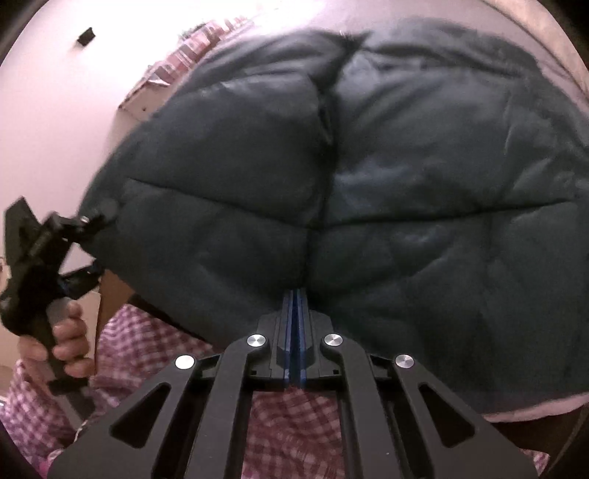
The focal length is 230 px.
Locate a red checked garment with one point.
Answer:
(294, 424)

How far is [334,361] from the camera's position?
6.9 cm

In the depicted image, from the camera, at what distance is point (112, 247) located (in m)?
0.131

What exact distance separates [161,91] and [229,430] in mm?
1620

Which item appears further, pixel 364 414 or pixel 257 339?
pixel 257 339

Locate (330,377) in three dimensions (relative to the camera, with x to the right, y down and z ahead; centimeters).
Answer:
(1.2, 4.3, 6.2)

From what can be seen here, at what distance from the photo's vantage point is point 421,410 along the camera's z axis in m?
0.041

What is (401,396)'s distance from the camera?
1.98 inches

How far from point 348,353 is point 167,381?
0.059 metres

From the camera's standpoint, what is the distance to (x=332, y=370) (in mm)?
65

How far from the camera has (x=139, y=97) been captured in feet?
3.309

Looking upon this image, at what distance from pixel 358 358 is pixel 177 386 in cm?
5.7

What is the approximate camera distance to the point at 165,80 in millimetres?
974

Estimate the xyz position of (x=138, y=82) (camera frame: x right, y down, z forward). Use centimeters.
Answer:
(-116.4, -119.3, 108.7)

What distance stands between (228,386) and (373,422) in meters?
0.040

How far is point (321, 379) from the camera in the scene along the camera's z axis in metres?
0.062
